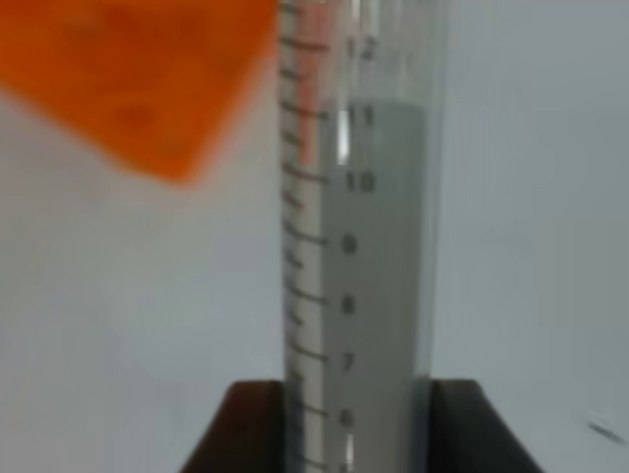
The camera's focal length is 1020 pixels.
Depth estimate for the point at (523, 419), please.

About 337 millimetres.

the depth at the point at (4, 155)?

About 360 millimetres.

Tell me how far it is between the point at (4, 155) and the point at (93, 212).

About 38 millimetres.

